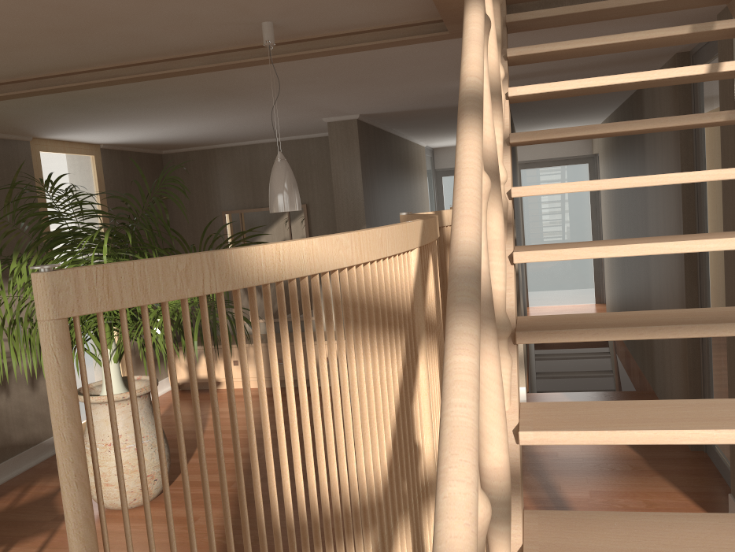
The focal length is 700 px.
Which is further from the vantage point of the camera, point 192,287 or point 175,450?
point 175,450

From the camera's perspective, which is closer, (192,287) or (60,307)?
(60,307)

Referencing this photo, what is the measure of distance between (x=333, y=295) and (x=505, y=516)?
465 millimetres

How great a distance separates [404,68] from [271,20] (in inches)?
43.0

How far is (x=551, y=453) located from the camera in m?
4.45

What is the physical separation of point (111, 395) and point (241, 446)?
4534mm

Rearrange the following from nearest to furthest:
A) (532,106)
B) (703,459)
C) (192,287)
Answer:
(192,287), (703,459), (532,106)

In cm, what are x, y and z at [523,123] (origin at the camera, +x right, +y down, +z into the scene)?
(168, -164, 751)

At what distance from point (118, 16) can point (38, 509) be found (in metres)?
3.09

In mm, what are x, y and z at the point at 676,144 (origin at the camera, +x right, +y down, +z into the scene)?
(1865, -793, 4205)

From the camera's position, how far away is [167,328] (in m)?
0.81

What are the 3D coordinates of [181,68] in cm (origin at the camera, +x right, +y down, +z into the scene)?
(-91, -101, 341)

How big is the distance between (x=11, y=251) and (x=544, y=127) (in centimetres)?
592

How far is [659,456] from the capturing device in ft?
14.0

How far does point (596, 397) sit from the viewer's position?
555 centimetres

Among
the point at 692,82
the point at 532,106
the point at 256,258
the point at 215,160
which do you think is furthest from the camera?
the point at 215,160

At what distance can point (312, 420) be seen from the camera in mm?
5587

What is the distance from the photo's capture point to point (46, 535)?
3.91 metres

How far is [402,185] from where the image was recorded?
7.49 m

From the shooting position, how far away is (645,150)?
5.31 meters

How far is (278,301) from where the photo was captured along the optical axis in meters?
0.94

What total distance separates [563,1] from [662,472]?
105 inches
